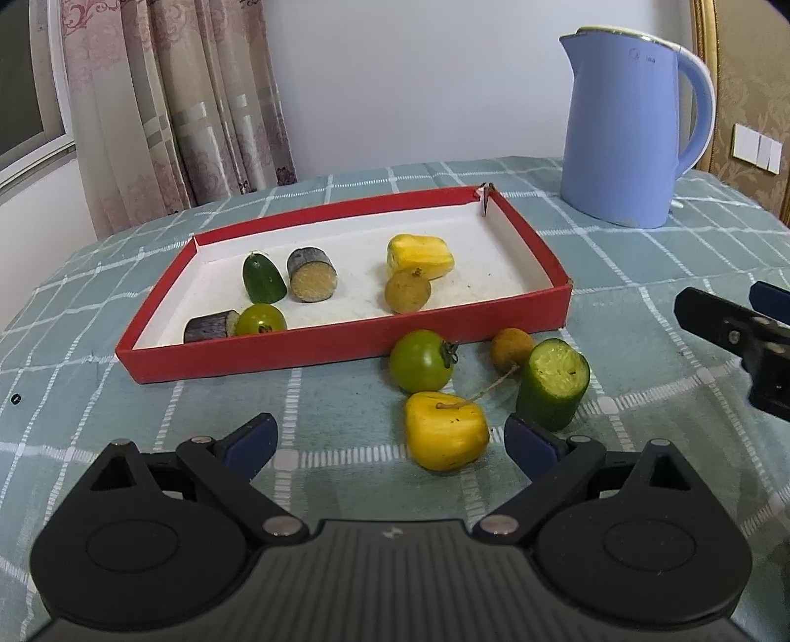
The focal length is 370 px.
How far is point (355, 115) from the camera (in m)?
1.06
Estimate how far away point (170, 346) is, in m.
0.21
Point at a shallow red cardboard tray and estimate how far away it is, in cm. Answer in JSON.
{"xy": [538, 310], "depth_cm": 21.4}
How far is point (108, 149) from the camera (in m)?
0.57
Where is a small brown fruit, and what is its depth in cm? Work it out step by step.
Pixel: (407, 291)
Opposite edges: (384, 292), (430, 289)
Span in the image = sqrt((430 - 384)^2 + (292 - 289)^2) = 46 px
Physical span ≈ 3.1 cm
Depth = focal length * physical span / span in the image = 370 * 3.1 / 46 = 24.9 cm
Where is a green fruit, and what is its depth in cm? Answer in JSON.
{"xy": [264, 286], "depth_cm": 27.2}
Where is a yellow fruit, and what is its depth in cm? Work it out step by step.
Pixel: (443, 437)
Opposite edges: (405, 432), (487, 429)
Span in the image = sqrt((487 - 405)^2 + (432 - 429)^2) = 82 px
Physical span ≈ 3.8 cm
Depth = focal length * physical span / span in the image = 370 * 3.8 / 82 = 17.1 cm
